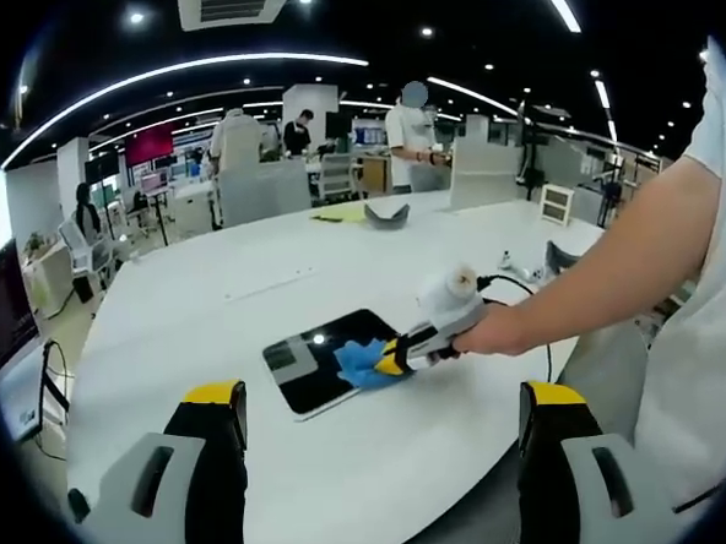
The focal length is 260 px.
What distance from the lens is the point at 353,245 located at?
832 mm

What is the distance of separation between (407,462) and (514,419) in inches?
6.63

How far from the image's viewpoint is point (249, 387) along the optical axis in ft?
1.168

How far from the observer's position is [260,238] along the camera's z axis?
918 mm

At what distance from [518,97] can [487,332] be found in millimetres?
6250

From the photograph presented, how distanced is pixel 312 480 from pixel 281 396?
143 mm

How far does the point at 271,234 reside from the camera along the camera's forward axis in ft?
3.102

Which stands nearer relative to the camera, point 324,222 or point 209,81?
point 324,222

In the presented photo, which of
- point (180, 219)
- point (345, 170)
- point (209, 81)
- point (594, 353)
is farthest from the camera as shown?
point (209, 81)

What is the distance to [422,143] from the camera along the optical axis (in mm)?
1526

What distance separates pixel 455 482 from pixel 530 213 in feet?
4.856

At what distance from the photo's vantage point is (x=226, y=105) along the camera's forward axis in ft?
15.770

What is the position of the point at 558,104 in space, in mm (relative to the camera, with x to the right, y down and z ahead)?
(4136, -3638, 3511)

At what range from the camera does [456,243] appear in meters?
0.847

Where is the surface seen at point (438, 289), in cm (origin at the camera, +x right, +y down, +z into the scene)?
(8.6, 2.0, 28.8)

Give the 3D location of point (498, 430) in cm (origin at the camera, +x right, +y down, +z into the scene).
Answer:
(18.4, 22.1, 27.6)

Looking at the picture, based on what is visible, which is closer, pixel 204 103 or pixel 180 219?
pixel 180 219

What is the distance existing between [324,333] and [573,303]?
1.307ft

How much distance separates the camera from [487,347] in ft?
0.916

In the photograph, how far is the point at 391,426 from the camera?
304 mm

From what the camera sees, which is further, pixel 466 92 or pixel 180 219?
pixel 466 92

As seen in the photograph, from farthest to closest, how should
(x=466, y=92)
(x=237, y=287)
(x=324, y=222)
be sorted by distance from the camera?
(x=466, y=92)
(x=324, y=222)
(x=237, y=287)

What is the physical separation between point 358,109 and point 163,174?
15.675ft
